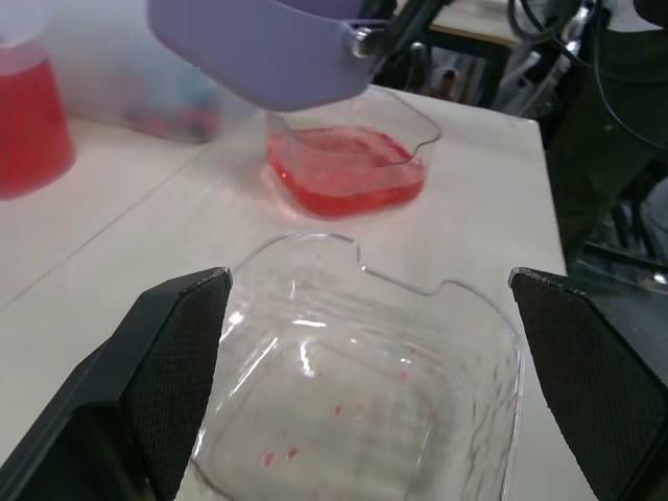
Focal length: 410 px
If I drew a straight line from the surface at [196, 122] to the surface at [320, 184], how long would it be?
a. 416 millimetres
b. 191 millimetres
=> b.
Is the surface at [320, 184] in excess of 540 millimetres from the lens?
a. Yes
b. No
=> b.
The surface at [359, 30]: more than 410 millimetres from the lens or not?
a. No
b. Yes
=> a.
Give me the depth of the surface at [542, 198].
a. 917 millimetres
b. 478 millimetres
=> b.
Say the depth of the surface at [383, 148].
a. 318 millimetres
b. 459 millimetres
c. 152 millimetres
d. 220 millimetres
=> b.
